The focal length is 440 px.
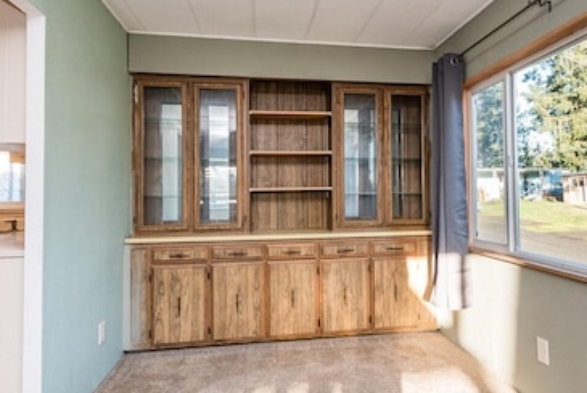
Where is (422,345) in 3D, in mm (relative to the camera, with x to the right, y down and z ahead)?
(978, 1108, 3262)

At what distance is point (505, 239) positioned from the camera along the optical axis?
2.76m

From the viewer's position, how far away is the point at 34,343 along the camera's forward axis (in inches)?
82.2

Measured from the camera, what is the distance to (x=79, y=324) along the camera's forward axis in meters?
2.54

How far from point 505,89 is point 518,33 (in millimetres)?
385

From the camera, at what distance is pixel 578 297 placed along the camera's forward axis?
1.97 meters

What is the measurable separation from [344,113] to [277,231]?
1141 millimetres

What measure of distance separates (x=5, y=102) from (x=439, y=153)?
267 cm

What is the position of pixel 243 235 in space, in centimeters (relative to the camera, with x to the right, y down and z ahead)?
(-36, 30, 345)

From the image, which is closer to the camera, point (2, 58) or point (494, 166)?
point (2, 58)

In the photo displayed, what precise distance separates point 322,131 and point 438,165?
43.9 inches

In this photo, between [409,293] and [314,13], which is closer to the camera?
[314,13]

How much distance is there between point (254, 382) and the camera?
276 cm

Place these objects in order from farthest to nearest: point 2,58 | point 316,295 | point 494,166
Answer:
point 316,295 → point 494,166 → point 2,58

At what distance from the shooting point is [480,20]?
282cm

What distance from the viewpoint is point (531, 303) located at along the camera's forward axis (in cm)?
233

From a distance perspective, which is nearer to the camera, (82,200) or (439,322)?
(82,200)

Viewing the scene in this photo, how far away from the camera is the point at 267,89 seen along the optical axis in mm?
3874

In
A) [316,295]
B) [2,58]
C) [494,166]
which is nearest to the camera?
[2,58]

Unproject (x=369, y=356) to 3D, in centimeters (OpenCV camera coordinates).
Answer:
(55, 111, 309)

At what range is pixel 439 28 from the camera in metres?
3.16

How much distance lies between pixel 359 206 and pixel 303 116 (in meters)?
0.92

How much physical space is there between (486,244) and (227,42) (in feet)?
8.08
